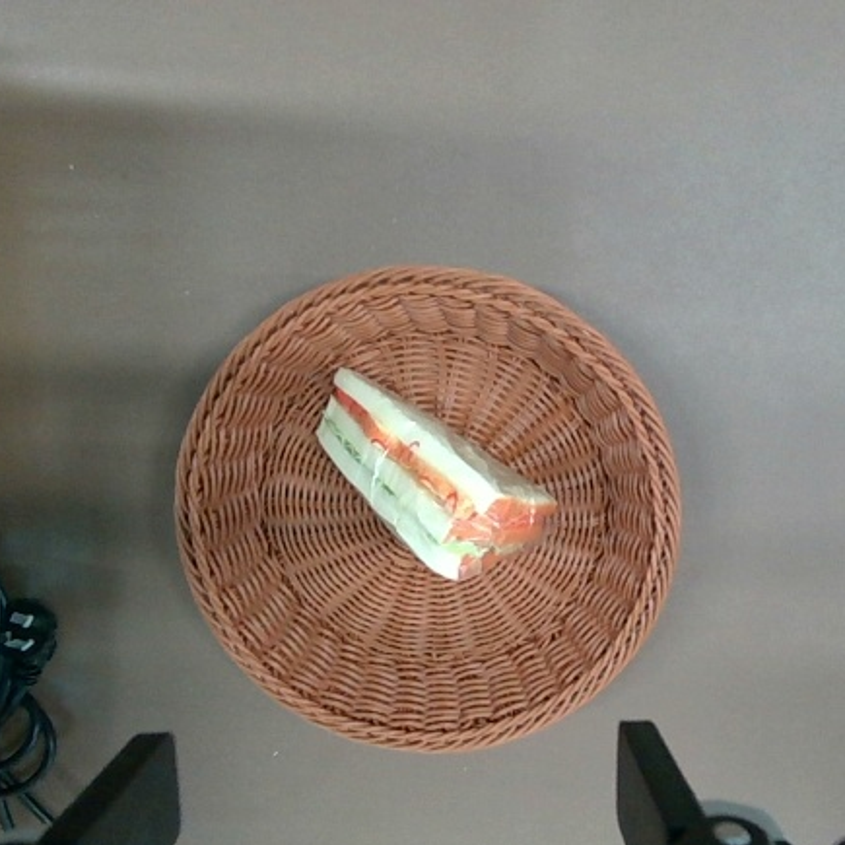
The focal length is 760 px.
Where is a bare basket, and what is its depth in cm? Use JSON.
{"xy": [383, 651], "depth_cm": 50.2}
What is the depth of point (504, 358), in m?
0.46
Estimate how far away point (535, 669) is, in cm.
48.6
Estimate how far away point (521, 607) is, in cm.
49.4
